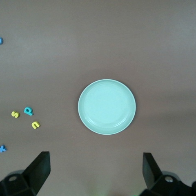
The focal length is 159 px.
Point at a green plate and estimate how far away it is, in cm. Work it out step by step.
Pixel: (106, 107)
Endpoints: (77, 107), (135, 107)
Span in the image = 135 − 77 = 58 px
Physical span ≈ 19.9 cm
Depth = focal length × physical span / span in the image = 159 × 19.9 / 58 = 54.6 cm
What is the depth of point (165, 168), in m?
0.610
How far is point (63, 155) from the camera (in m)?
0.612
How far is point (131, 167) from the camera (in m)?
0.613
